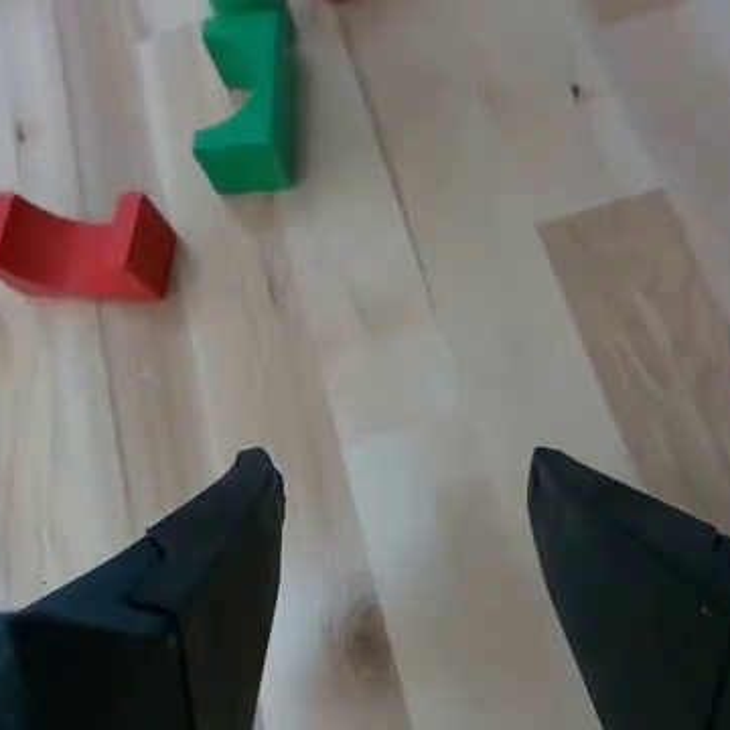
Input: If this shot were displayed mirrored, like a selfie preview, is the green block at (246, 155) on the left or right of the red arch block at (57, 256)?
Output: left
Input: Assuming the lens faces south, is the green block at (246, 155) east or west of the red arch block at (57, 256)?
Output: west
